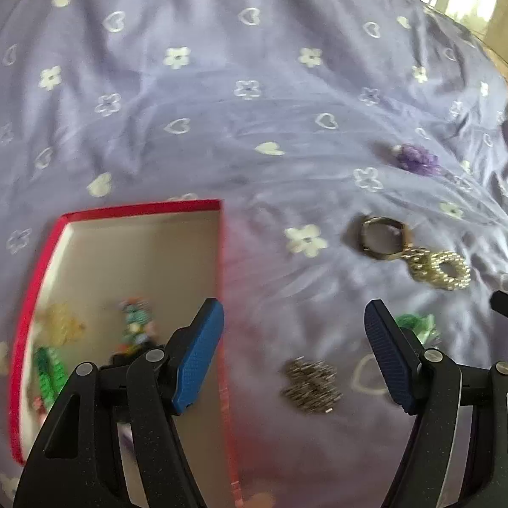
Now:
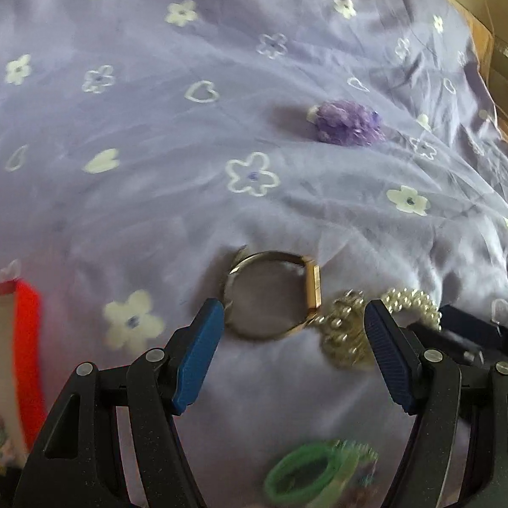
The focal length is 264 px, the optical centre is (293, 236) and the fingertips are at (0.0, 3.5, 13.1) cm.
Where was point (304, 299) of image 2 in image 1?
[401, 242]
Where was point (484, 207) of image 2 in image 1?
[499, 224]
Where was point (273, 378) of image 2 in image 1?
[386, 279]
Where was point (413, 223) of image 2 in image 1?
[454, 221]
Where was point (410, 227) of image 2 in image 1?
[452, 223]
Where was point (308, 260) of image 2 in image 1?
[404, 223]
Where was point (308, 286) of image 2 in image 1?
[404, 237]
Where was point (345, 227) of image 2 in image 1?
[419, 214]
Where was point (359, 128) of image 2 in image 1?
[425, 164]
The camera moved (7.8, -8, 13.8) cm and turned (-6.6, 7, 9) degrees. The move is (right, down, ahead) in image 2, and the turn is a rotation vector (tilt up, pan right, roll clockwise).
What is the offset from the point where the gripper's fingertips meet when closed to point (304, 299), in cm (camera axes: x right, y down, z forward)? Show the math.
Same point in image 1: (401, 242)
Lens distortion: small
Without the rotation = (401, 242) rotated by (6.6, -7, -9) degrees = (363, 198)
Shift in y = 198 - 299 = -101 px
Pixels from centre = 198 - 236 = -38 px
Depth = (focal length * move down - pixels from centre * move ahead) / shift = (264 * (-8) - (-38) * 13.8) / (-101) = (-2112 - (-524.4)) / (-101) = -1587.6 / (-101) = 15.7 cm
Right of the camera = (x - centre x) * depth / focal length = (304 - 293) * 15.7 / 264 = 0.7 cm
Down from the camera = (y - centre y) * depth / focal length = (299 - 236) * 15.7 / 264 = 3.7 cm
Offset = (right, down, depth) - fingertips = (0.7, 3.7, 15.7) - (0.0, 3.5, 13.1) = (0.7, 0.2, 2.6) cm
Between the fingers? no
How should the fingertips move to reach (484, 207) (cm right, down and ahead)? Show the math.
Same point in image 1: (499, 224)
Lens distortion: too large to triangulate
Depth by eye ≈ 23.9 cm
Right of the camera ≈ 21.5 cm
Down from the camera ≈ -3.3 cm
Offset = (right, down, depth) - fingertips = (21.5, -3.3, 23.9) - (0.0, 3.5, 13.1) = (21.5, -6.8, 10.8) cm
Between the fingers? no
